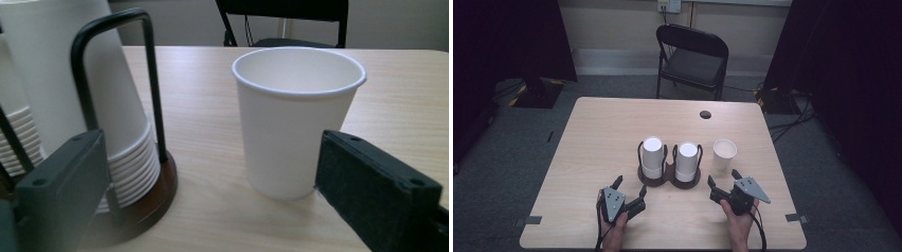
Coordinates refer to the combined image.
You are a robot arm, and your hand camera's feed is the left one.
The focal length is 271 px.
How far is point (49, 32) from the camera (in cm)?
12.5
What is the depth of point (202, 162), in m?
0.234
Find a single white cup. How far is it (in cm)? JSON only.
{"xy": [294, 118], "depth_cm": 14.7}
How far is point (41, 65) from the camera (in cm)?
13.2
